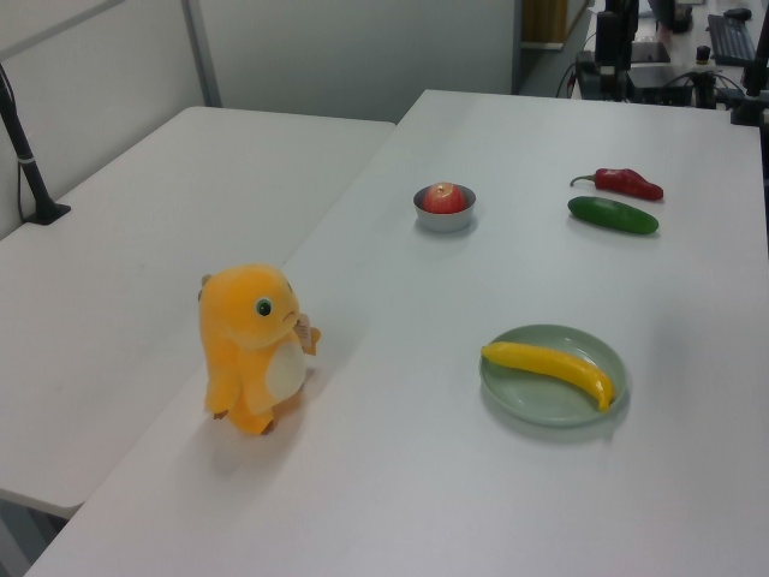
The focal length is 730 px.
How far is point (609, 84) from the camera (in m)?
0.94
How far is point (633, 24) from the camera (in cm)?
95.8
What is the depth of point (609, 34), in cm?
88.9
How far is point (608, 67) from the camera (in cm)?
92.5
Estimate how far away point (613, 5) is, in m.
0.90
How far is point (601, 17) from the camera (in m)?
0.89
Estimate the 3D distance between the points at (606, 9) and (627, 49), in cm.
11.0
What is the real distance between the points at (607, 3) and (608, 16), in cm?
3.2
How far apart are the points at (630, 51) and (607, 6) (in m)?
0.11
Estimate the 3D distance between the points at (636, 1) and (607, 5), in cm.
9.5
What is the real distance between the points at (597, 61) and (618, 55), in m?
0.03
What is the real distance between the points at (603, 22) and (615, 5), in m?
0.03
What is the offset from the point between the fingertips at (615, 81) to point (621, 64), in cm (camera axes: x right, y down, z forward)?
1.7, -3.1, 2.7
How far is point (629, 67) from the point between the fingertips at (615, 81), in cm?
4.4
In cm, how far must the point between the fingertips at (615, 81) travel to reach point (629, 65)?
4.5
